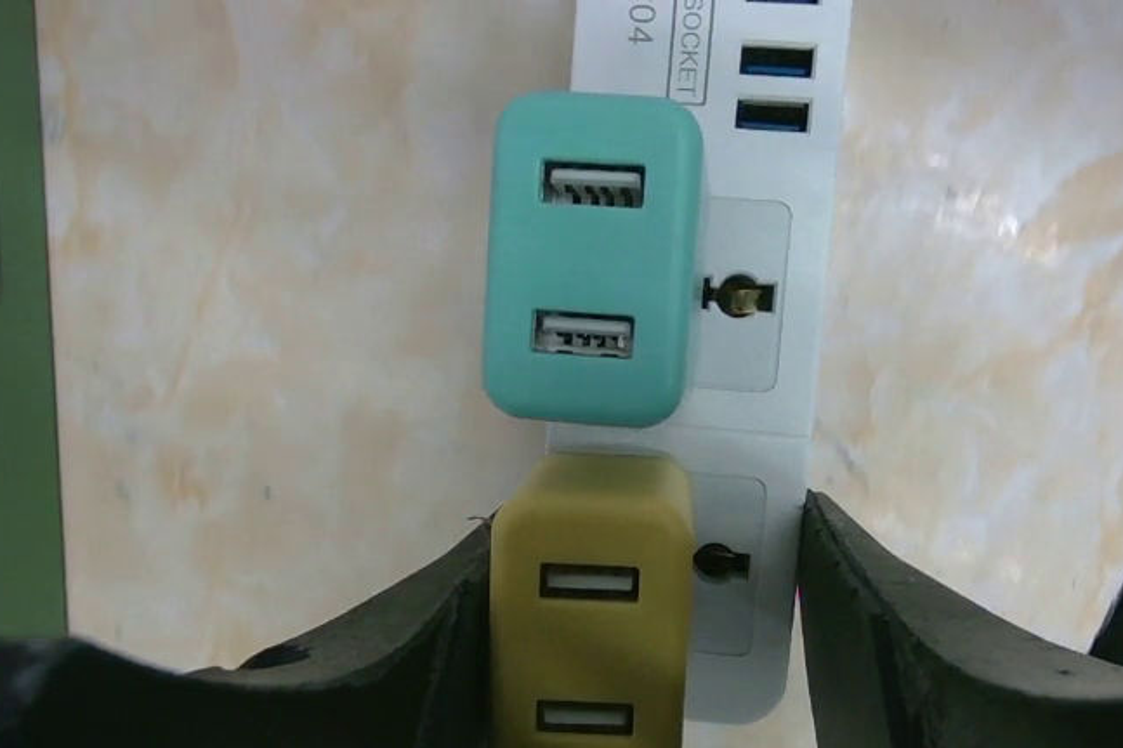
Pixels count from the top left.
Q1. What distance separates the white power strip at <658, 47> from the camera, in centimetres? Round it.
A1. ~12 centimetres

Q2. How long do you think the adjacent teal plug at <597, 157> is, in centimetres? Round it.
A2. ~4 centimetres

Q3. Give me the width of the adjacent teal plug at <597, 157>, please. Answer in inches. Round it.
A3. ~1 inch

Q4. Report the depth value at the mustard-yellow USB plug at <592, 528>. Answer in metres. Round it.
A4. ~0.09 metres

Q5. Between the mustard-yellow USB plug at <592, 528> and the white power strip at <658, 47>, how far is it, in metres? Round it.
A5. ~0.08 metres

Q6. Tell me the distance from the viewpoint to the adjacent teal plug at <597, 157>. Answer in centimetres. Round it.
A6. ~9 centimetres

